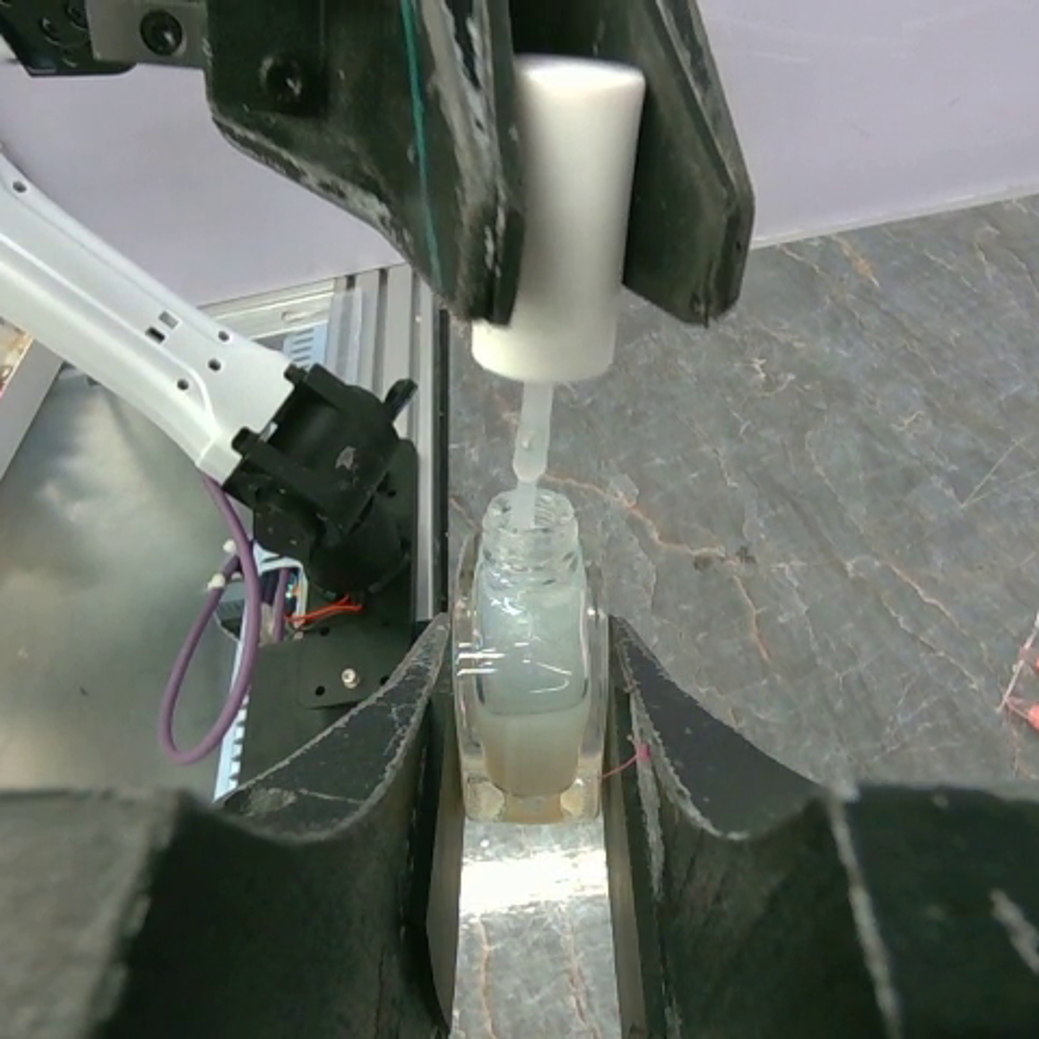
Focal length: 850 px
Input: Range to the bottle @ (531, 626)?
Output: 4 inches
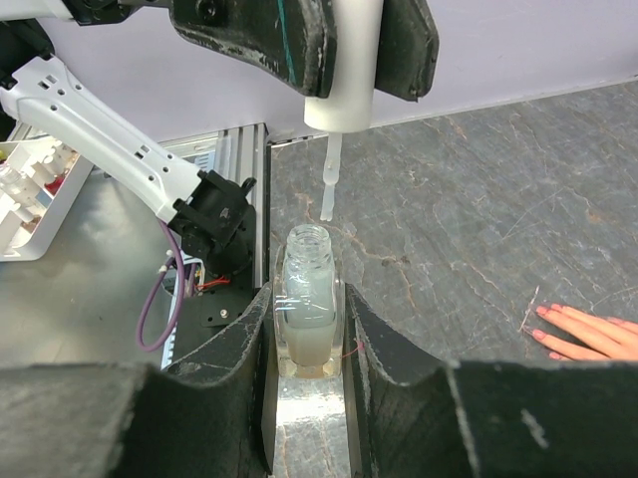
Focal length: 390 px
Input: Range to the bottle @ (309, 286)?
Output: 4 inches
